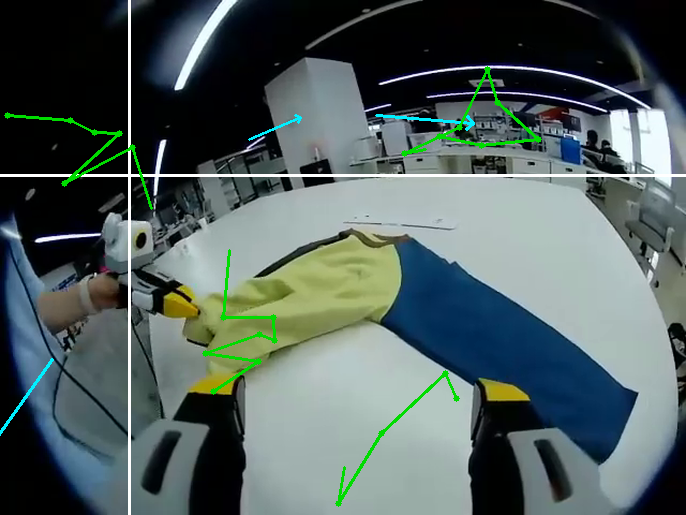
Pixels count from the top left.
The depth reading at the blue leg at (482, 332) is 20 cm.
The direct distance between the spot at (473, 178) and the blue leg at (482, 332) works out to 81 cm.
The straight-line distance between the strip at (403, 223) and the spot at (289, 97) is 306 cm.
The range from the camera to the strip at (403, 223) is 50 cm.
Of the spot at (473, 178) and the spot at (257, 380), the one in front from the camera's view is the spot at (257, 380).
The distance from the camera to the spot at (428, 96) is 441 cm.
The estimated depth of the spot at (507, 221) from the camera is 40 cm.
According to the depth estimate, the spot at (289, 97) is 228 cm from the camera.
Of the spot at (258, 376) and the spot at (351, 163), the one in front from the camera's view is the spot at (258, 376).
